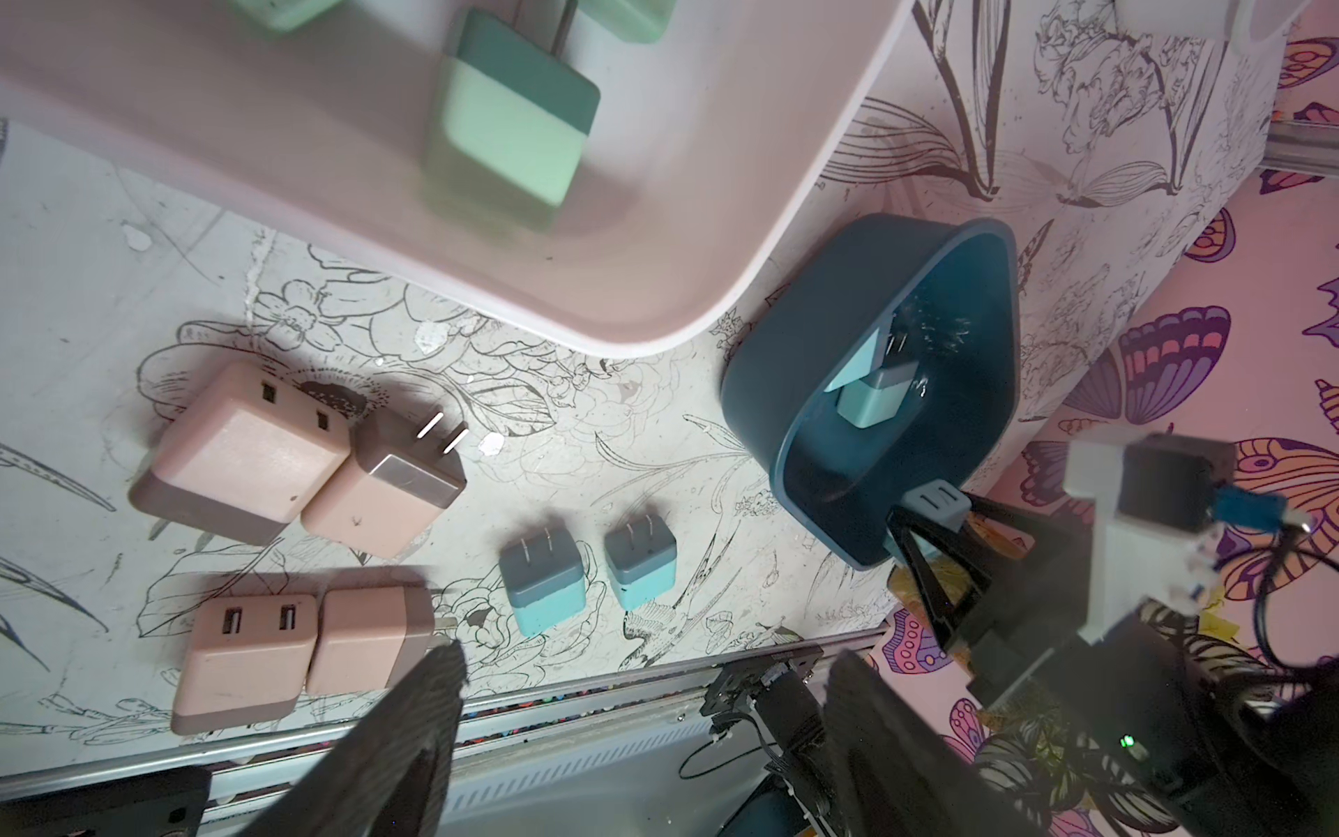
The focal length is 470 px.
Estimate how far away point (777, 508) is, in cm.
38.4
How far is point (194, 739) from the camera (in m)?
0.220
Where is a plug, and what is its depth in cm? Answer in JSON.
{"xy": [253, 635], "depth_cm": 18.5}
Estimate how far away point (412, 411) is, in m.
0.193
